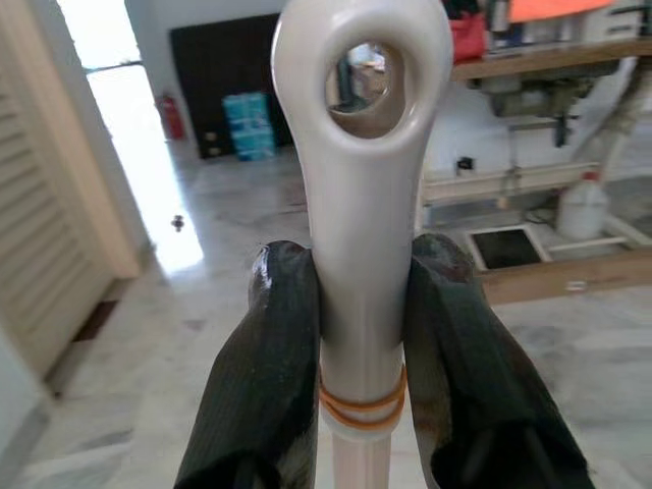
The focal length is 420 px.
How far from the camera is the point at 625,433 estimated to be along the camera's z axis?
84.7cm

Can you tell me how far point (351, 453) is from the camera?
0.12 meters

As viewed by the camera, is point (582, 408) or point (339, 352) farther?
point (582, 408)

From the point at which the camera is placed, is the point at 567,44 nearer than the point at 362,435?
No

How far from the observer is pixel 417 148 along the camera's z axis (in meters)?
0.07

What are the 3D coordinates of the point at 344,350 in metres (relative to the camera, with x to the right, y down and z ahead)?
(0.004, 0.024, 0.094)

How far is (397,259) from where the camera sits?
82 millimetres

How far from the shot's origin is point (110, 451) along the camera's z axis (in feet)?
3.01

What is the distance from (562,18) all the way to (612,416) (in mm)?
993

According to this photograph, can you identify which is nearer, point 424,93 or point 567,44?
point 424,93

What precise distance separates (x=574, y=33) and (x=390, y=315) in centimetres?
133.9

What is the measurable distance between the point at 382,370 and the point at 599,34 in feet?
4.36

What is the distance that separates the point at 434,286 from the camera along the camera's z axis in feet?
0.26

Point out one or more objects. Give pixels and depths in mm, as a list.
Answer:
- broom handle (361,204): 72 mm

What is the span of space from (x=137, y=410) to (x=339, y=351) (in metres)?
1.09

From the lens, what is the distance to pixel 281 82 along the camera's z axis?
2.56 inches

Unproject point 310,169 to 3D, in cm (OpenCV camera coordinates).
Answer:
(-0.3, -1.3, 7.4)

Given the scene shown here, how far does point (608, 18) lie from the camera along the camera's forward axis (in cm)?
106.7
